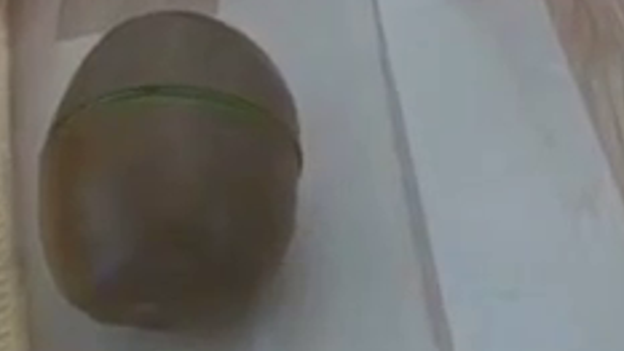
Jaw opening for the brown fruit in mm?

48 millimeters

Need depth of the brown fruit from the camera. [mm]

155 millimeters

